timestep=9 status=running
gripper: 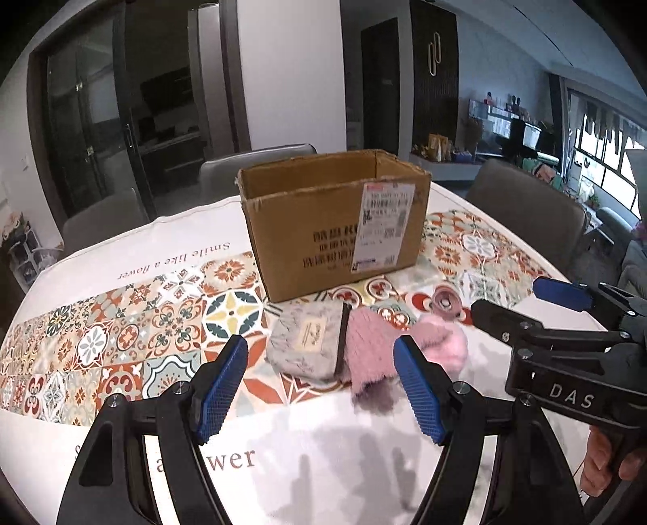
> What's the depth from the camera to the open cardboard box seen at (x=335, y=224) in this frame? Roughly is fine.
276 mm
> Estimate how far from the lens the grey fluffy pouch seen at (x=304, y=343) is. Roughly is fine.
246 mm
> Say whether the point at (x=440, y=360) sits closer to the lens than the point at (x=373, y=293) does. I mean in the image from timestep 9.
yep
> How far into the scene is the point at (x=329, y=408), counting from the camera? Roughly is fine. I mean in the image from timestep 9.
217 mm
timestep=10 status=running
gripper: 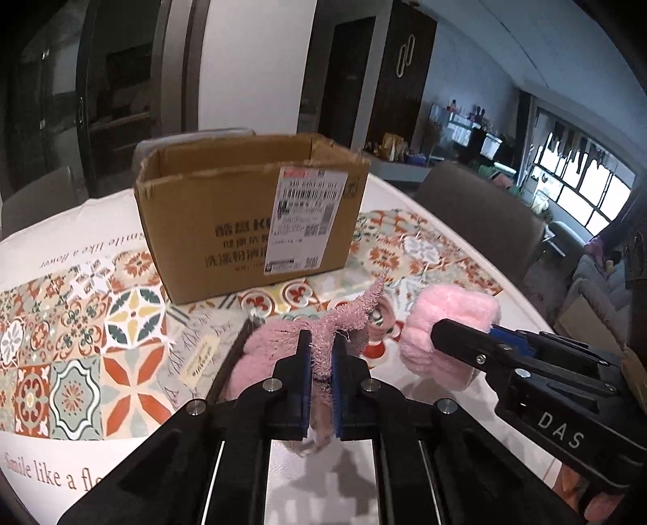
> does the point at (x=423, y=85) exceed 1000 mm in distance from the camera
yep
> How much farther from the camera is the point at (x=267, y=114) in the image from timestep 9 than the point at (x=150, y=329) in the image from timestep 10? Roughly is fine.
937 mm
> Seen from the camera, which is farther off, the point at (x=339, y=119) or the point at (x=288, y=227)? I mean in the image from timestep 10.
the point at (x=339, y=119)
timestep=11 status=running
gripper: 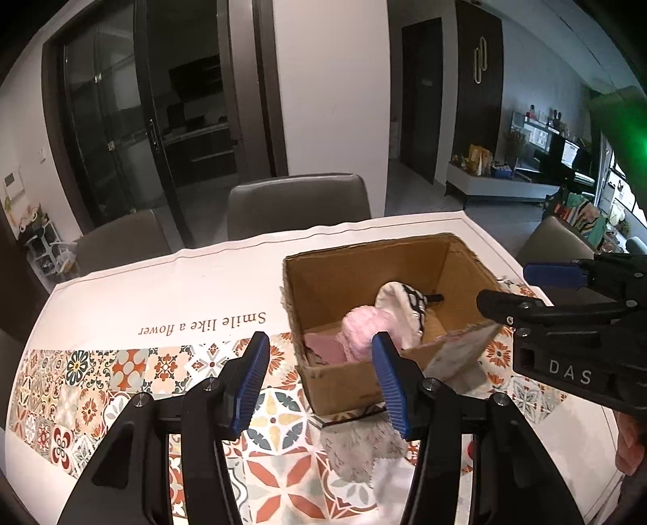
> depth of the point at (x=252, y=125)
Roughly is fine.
1188 mm
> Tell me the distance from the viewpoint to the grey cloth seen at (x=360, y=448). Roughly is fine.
236 mm
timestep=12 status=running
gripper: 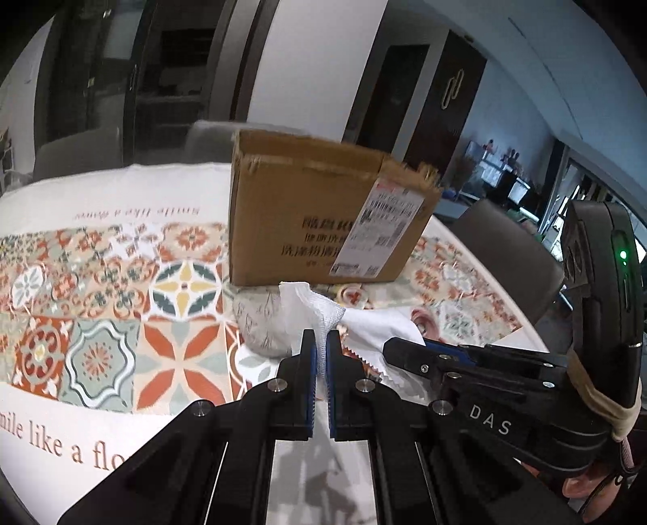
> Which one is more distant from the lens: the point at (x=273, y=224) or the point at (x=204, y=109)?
the point at (x=204, y=109)
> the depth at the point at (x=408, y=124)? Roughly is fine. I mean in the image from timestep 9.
2208 mm
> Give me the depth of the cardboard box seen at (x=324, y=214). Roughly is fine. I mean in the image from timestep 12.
236 mm
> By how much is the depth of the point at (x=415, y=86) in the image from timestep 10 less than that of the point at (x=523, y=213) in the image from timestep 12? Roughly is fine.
681 mm
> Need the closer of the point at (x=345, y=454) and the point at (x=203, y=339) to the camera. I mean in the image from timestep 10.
the point at (x=345, y=454)
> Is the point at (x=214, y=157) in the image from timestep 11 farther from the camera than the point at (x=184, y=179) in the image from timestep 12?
yep
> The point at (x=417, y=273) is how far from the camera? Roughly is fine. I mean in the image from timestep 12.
397 mm
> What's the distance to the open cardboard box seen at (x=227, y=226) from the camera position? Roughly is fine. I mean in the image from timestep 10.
216 mm
